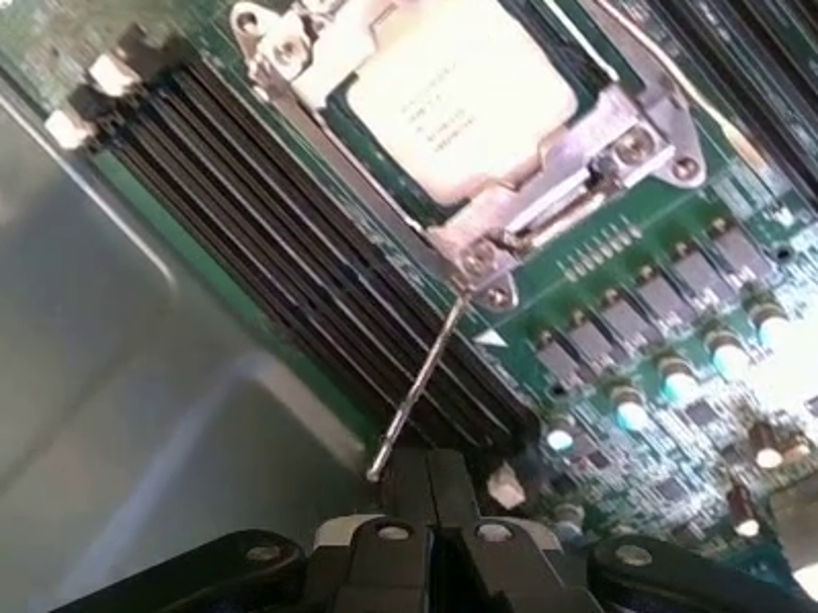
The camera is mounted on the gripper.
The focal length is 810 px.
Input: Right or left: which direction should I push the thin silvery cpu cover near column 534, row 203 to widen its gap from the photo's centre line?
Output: right
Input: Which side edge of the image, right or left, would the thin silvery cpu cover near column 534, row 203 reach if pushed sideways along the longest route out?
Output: left
